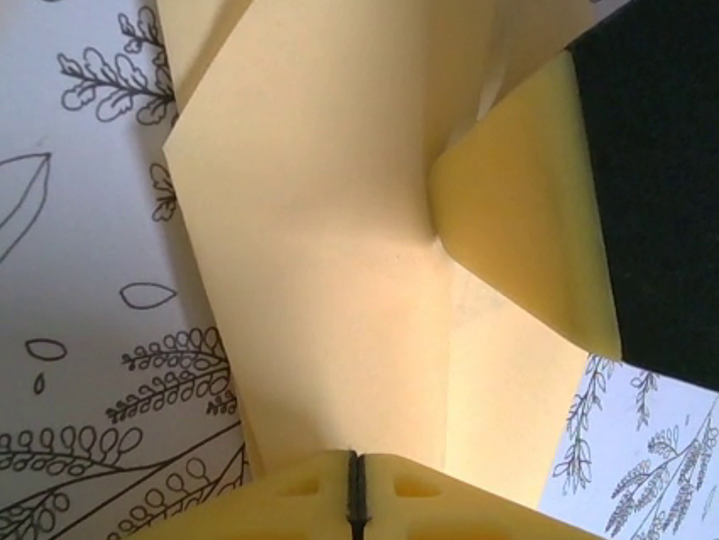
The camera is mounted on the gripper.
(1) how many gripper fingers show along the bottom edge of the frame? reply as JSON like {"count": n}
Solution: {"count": 2}
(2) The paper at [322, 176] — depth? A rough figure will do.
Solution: approx. 9 cm
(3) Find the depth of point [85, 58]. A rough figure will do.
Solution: approx. 7 cm
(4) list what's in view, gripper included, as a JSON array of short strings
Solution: ["yellow gripper fingers", "folded tan paper", "black and yellow object", "white surface with black leaf drawings"]
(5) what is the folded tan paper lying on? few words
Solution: a white surface with black plant line art
